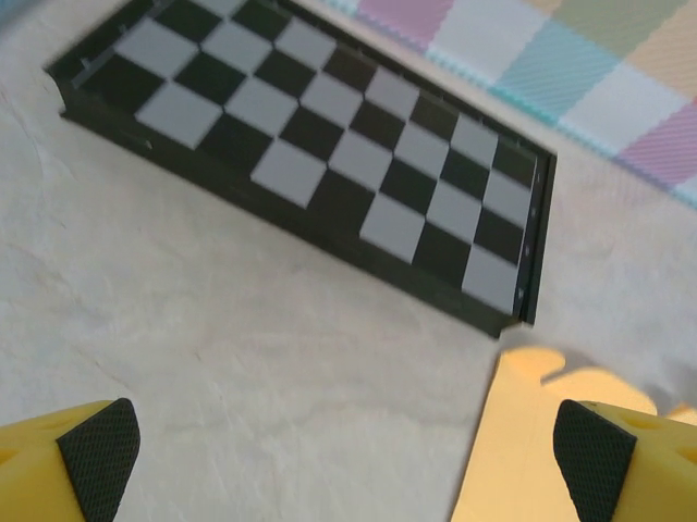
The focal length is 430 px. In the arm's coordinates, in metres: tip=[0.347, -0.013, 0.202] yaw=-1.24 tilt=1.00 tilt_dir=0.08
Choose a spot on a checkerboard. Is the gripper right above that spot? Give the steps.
Checkerboard: at (245, 82)
Where the gripper would land: (233, 467)
Gap right in the image: about -0.027 m, ignoring height (the point only appears right of the landing spot because of the viewpoint)
Gap up in the image: about 0.247 m
Image right, in the arm's axes = (cos(yaw), sin(yaw)) = (cos(-1.24), sin(-1.24)) = (0.325, -0.946)
Image up, in the arm's axes = (-sin(yaw), cos(yaw)) = (0.946, 0.325)
Move = gap right * image right + gap up * image up = -0.027 * (0.325, -0.946) + 0.247 * (0.946, 0.325) = (0.225, 0.106) m
Goal = tip + move = (0.347, -0.013) + (0.225, 0.106) = (0.572, 0.093) m
Length of the move = sqrt(0.225^2 + 0.106^2) = 0.249 m
Lined up (within 0.02 m)? 0.249 >= 0.02, so no
